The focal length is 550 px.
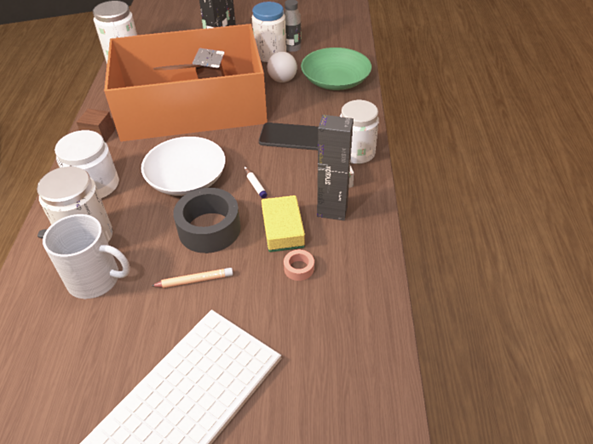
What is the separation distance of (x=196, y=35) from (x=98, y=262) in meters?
0.598

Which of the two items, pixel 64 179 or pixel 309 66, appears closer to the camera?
pixel 64 179

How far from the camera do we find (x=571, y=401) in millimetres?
1698

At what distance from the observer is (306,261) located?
2.926 ft

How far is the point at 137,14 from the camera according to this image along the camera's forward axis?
4.887 ft

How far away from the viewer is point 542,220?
7.255ft

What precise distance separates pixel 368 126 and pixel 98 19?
25.88 inches

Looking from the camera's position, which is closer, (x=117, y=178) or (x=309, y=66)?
(x=117, y=178)

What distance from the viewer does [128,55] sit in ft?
3.918

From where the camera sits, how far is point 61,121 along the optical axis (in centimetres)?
271.9

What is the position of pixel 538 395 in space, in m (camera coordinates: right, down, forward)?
(0.751, 0.539, 1.713)

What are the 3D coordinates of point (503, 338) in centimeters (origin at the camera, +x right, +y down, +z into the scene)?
(69.8, 39.1, 185.2)

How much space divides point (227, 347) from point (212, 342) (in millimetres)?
24

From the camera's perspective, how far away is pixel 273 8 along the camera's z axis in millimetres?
1243

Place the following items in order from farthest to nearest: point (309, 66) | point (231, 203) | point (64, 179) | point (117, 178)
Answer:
point (309, 66)
point (117, 178)
point (231, 203)
point (64, 179)

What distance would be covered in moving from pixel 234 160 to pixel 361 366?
0.489 meters

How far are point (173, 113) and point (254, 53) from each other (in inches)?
8.69

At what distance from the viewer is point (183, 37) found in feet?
3.889

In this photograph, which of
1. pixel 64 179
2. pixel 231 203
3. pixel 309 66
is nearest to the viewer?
pixel 64 179

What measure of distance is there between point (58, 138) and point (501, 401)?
7.248 ft

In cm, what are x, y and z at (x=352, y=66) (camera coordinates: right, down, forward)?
(12.9, -36.0, 127.4)

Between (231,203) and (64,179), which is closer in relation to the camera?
(64,179)

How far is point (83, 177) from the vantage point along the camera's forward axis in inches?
33.59
